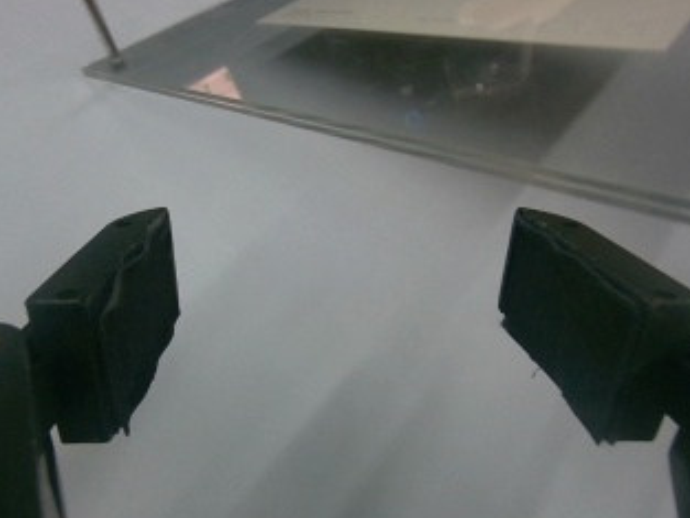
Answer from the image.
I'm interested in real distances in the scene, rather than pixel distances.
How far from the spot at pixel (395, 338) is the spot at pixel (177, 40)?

~22.6 centimeters

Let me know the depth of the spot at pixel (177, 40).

~27.5 centimeters

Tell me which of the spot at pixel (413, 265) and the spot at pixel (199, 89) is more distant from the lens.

the spot at pixel (199, 89)

